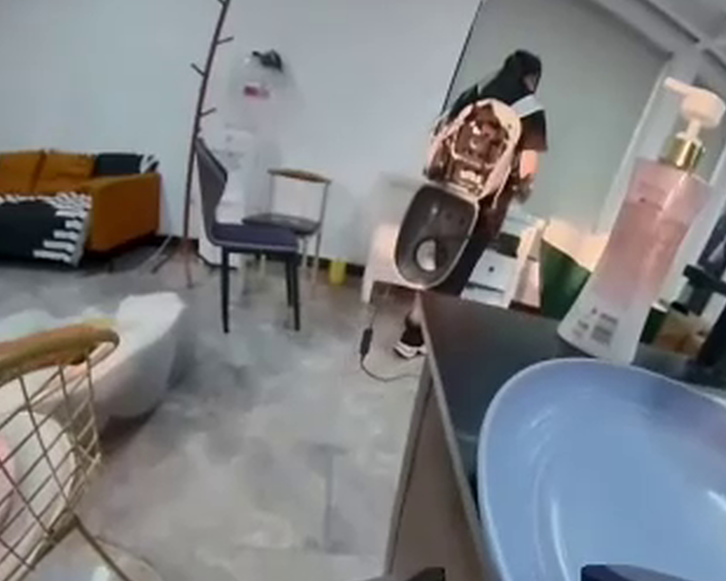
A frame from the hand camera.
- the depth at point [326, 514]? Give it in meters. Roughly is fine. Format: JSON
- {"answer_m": 0.88}
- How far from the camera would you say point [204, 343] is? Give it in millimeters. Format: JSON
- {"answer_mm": 1674}
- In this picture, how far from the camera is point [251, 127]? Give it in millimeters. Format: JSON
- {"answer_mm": 2430}
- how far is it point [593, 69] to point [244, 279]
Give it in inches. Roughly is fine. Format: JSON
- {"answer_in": 114}
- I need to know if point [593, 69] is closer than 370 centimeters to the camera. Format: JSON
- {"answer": true}
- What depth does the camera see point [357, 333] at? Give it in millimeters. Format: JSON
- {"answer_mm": 1924}
